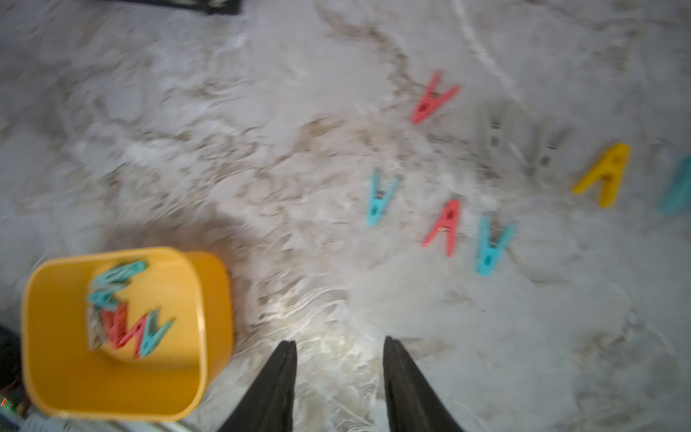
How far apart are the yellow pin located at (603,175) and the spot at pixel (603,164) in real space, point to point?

1.5 centimetres.

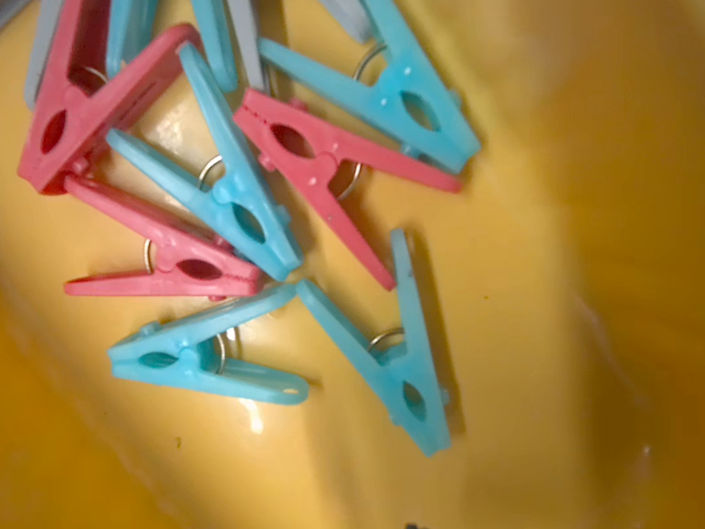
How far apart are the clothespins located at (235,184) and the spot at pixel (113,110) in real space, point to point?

3.4 centimetres.

